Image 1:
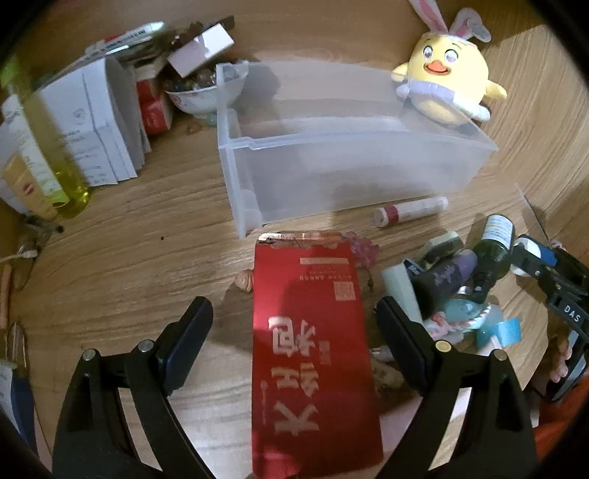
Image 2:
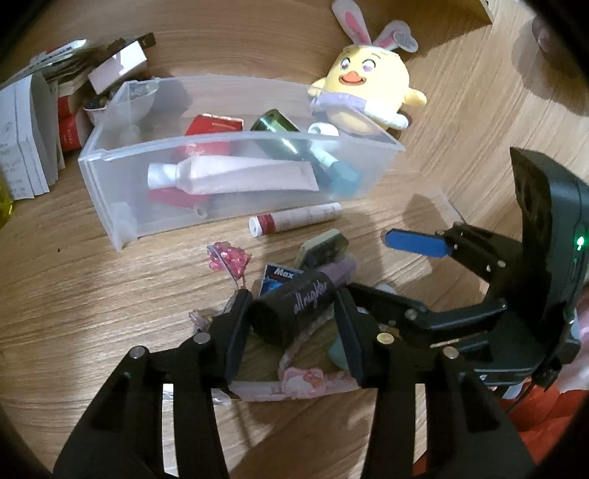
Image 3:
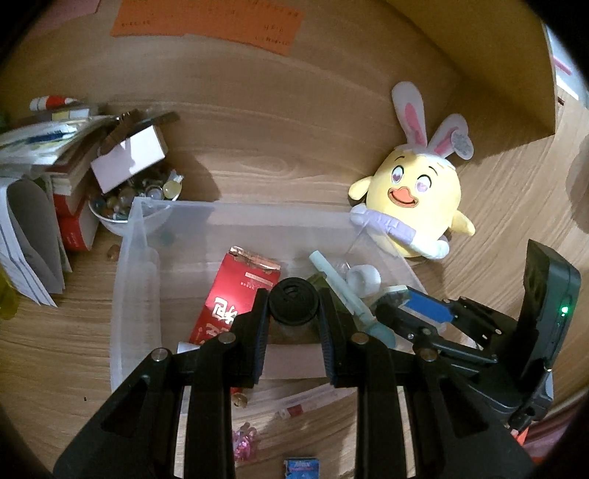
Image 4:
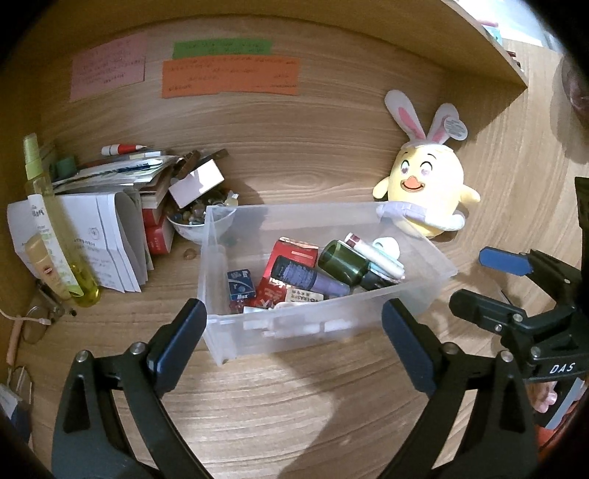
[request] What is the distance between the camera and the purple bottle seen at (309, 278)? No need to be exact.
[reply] Close to 0.23 metres.
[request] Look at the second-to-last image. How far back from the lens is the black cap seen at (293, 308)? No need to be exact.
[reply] Its depth is about 0.11 metres.
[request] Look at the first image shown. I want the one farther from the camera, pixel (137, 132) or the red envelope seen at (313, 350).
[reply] It's pixel (137, 132).
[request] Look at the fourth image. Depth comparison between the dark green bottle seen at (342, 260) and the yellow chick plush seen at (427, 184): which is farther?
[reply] The yellow chick plush is the farther one.
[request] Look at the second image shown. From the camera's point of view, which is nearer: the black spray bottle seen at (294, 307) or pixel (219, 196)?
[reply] It's the black spray bottle seen at (294, 307).
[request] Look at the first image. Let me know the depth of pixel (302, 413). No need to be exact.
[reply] That's 0.07 metres.
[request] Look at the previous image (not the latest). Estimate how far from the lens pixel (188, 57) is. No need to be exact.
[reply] I'd say 0.16 metres.
